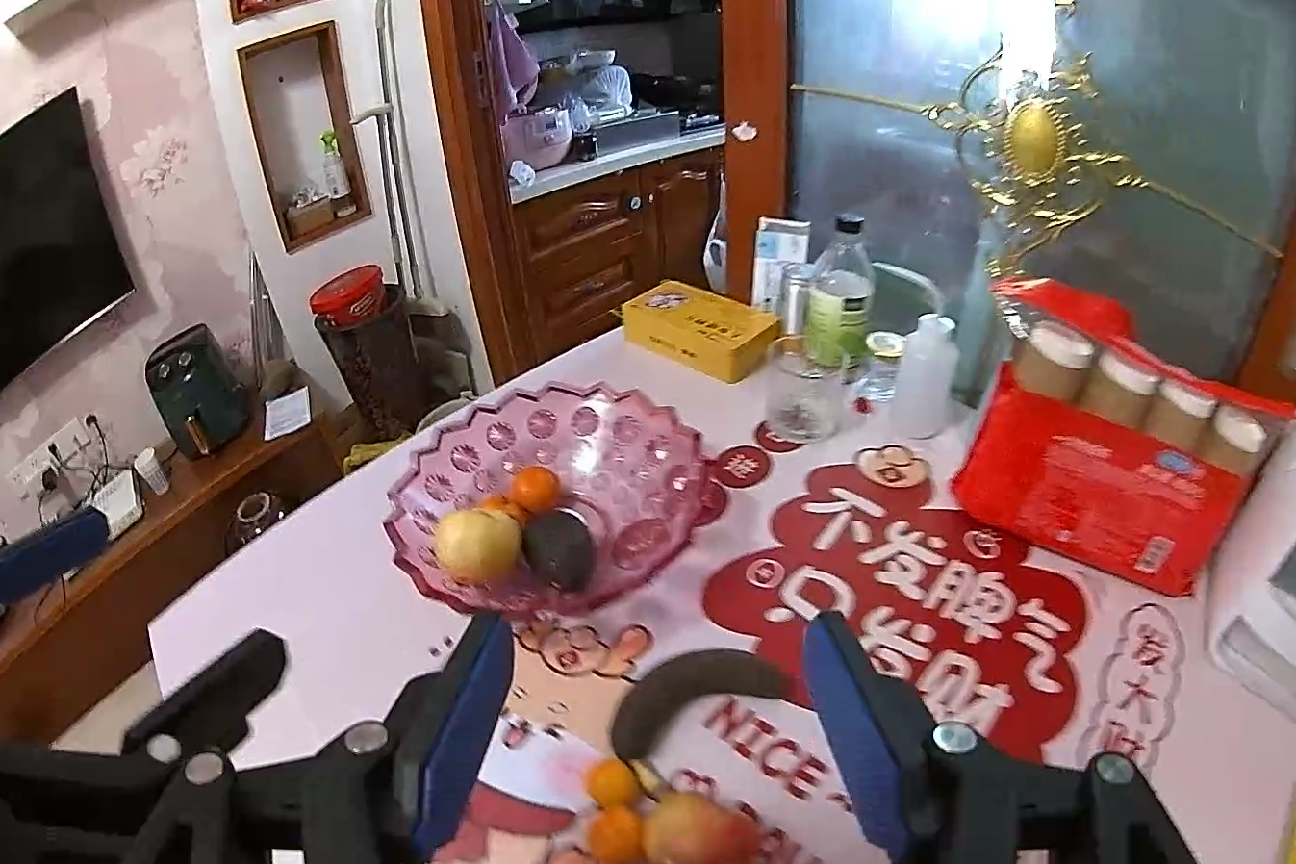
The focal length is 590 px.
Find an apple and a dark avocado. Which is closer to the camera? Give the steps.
Apple: pixel (698, 840), depth ≈ 27.4 cm
Dark avocado: pixel (557, 548), depth ≈ 44.0 cm
Depths: 27.4 < 44.0
Answer: apple
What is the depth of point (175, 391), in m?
1.089
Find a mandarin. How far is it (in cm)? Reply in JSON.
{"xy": [533, 488], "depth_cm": 51.7}
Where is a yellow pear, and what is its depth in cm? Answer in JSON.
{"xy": [476, 543], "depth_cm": 41.6}
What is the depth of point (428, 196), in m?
1.331
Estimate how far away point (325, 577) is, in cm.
48.9
